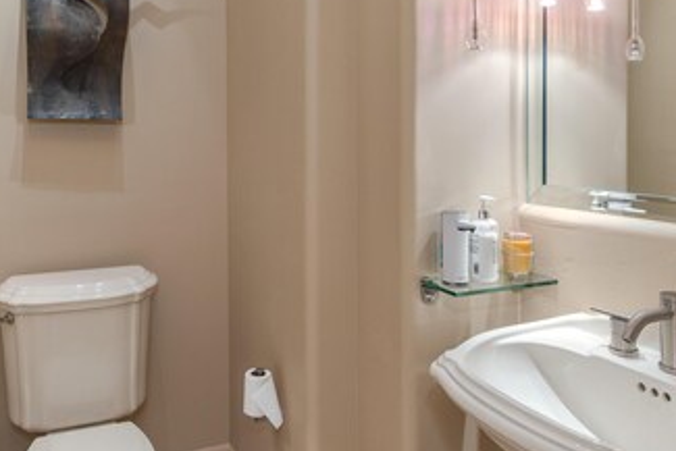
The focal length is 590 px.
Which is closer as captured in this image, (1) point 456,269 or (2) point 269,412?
(1) point 456,269

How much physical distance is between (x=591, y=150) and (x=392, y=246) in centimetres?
53

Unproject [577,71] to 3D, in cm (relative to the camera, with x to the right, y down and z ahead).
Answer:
(58, -38, 145)

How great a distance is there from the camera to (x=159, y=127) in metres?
2.05

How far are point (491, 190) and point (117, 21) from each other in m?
1.33

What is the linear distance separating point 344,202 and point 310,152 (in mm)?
164

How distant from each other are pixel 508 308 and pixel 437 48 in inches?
26.7

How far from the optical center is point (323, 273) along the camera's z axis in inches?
62.1

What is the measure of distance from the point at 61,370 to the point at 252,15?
1.26 m

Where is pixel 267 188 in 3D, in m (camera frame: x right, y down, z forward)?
(-0.22, -0.12, 1.81)

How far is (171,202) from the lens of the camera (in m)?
2.11

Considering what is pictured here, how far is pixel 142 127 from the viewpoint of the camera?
79.9 inches

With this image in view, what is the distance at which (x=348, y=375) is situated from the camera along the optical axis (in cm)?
165

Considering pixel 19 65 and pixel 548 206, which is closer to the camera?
pixel 548 206

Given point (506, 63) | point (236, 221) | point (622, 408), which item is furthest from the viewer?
point (236, 221)

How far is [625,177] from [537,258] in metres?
0.28

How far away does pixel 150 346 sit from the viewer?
2.15 m

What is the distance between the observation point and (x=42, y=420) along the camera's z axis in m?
1.82

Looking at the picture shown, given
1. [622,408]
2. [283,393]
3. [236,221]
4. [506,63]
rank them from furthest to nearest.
[236,221] > [283,393] > [506,63] > [622,408]

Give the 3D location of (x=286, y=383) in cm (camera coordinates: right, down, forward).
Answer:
(-15, 44, 174)

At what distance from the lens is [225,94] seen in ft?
6.97

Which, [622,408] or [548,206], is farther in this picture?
[548,206]

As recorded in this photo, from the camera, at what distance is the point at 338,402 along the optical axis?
165cm
